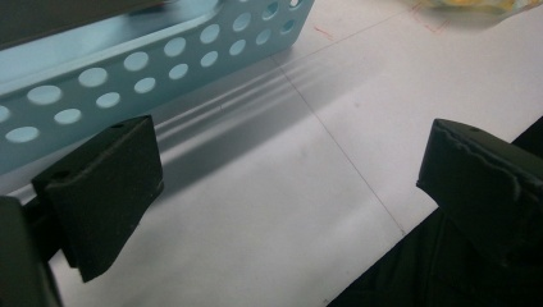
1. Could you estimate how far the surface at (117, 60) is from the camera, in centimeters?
9.2
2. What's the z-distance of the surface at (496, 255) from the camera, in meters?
0.063
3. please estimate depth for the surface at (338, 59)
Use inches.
6.6
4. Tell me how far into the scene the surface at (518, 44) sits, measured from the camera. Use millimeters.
204
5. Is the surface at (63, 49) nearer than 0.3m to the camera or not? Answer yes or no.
yes
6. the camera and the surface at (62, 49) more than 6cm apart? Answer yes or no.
yes
